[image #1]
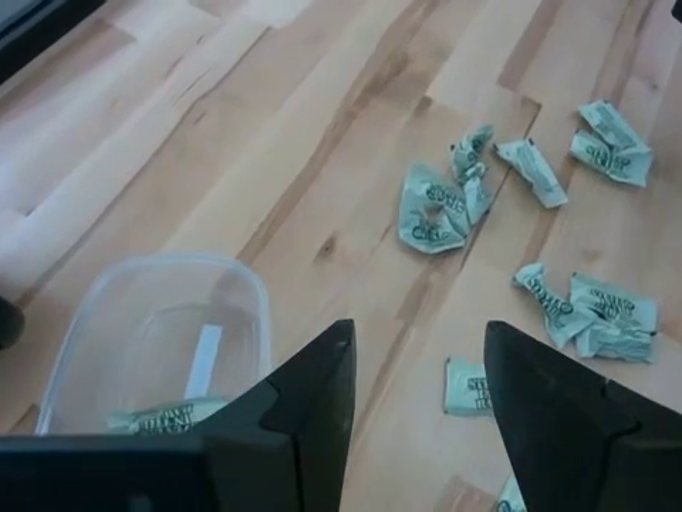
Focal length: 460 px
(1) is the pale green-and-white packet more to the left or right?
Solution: Right.
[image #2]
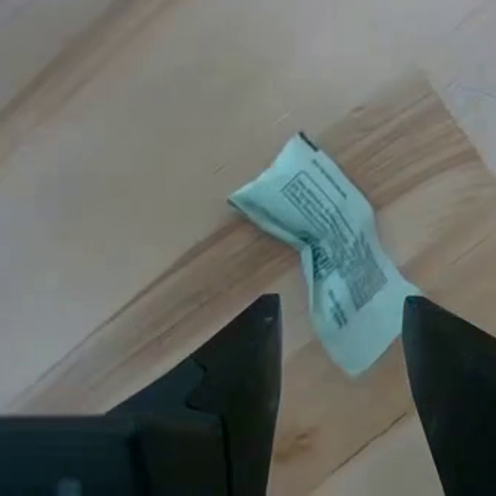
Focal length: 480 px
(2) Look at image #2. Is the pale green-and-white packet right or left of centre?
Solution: Right.
